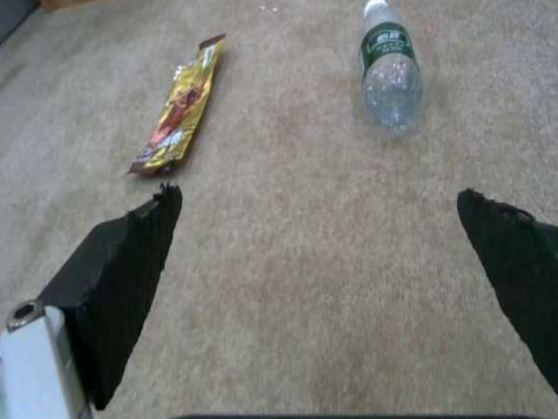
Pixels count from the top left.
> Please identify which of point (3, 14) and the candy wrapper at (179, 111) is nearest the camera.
The candy wrapper at (179, 111)
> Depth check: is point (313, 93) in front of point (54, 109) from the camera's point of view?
Yes
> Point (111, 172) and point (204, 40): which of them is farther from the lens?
Point (204, 40)
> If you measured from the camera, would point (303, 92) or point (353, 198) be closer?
Point (353, 198)
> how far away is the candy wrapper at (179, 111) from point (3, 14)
Approximately 27.9 inches
